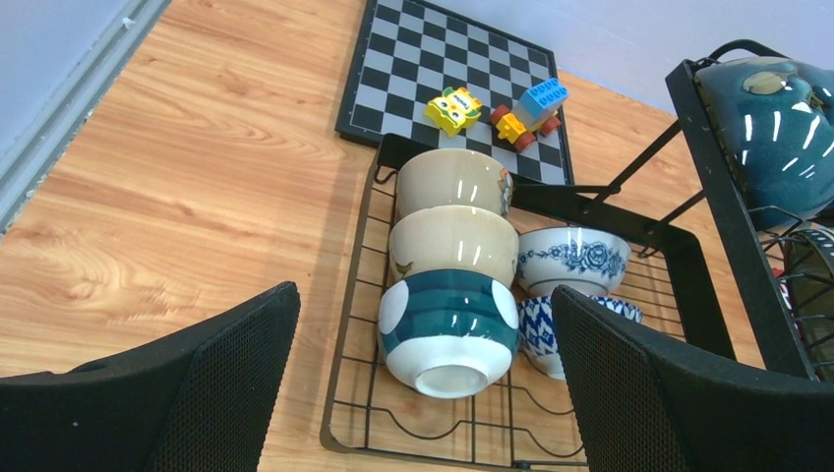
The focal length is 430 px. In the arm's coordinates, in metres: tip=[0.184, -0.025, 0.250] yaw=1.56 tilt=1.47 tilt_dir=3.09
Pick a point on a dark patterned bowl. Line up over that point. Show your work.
Dark patterned bowl: at (765, 93)
Spot straight below the gripper: (329, 407)
Error right in the picture ~ 0.188 m
Error up in the picture ~ 0.140 m
Picture right, in the arm's axes = (cos(yaw), sin(yaw)) = (cos(1.56), sin(1.56)) = (0.011, 1.000)
Picture up, in the arm's axes = (-sin(yaw), cos(yaw)) = (-1.000, 0.011)
Move = error right * picture right + error up * picture up = 0.188 * (0.011, 1.000) + 0.140 * (-1.000, 0.011) = (-0.138, 0.190) m
Goal = tip + move = (0.184, -0.025) + (-0.138, 0.190) = (0.046, 0.165) m
Length of the move = sqrt((-0.138)**2 + 0.190**2) = 0.235 m
Lined up before the move (within 0.02 m)? 0.235 >= 0.02, so no
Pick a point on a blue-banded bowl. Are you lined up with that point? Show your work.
Blue-banded bowl: at (446, 324)
Spot straight below the gripper: (329, 407)
Error right in the picture ~ 0.062 m
Error up in the picture ~ 0.046 m
Picture right, in the arm's axes = (cos(yaw), sin(yaw)) = (cos(1.56), sin(1.56)) = (0.011, 1.000)
Picture up, in the arm's axes = (-sin(yaw), cos(yaw)) = (-1.000, 0.011)
Move = error right * picture right + error up * picture up = 0.062 * (0.011, 1.000) + 0.046 * (-1.000, 0.011) = (-0.045, 0.063) m
Goal = tip + move = (0.184, -0.025) + (-0.045, 0.063) = (0.139, 0.038) m
Length of the move = sqrt((-0.045)**2 + 0.063**2) = 0.077 m
Lined up (within 0.02 m)? 0.077 >= 0.02, so no
